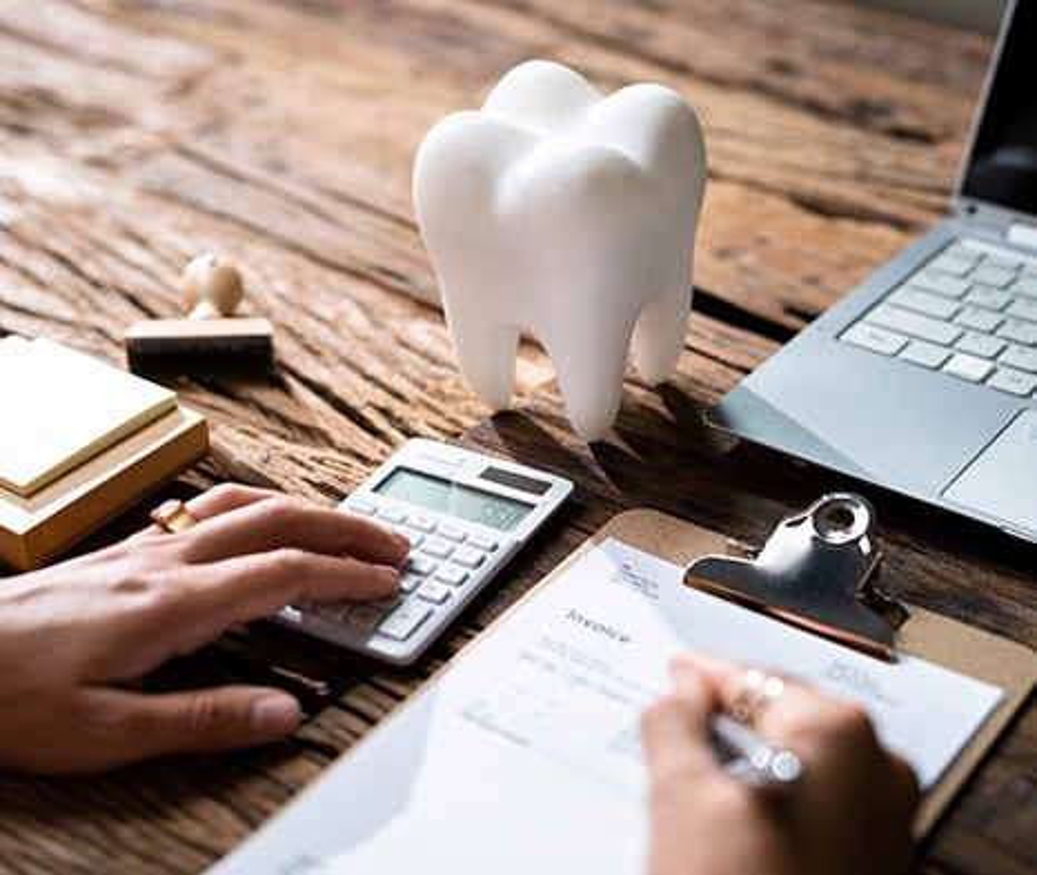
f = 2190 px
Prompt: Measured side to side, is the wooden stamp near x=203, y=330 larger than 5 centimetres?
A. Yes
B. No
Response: A

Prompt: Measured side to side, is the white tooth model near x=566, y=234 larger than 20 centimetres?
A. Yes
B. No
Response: B

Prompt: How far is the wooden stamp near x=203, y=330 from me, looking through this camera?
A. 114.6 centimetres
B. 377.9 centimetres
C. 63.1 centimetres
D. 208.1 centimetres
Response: A

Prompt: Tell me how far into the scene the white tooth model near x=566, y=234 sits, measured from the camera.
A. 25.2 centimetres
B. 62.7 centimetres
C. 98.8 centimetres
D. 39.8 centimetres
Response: C

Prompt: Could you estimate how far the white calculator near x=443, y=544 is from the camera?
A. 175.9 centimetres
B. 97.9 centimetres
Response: B

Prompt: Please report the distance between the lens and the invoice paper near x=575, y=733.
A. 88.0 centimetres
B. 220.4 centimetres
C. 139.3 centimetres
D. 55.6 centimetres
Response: A

